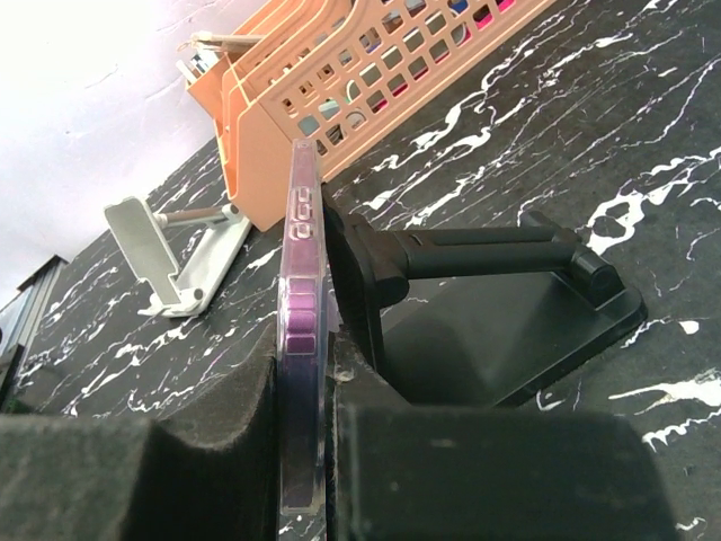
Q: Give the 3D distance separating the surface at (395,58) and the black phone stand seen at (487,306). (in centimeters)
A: 23.8 centimeters
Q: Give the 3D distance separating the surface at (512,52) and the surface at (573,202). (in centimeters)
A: 18.4 centimeters
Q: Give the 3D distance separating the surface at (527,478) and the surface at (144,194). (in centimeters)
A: 78.8 centimeters
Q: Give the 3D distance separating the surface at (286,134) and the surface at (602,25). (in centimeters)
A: 23.3 centimeters
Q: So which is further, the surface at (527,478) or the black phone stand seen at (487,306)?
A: the black phone stand seen at (487,306)
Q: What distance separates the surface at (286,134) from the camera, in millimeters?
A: 382 millimeters
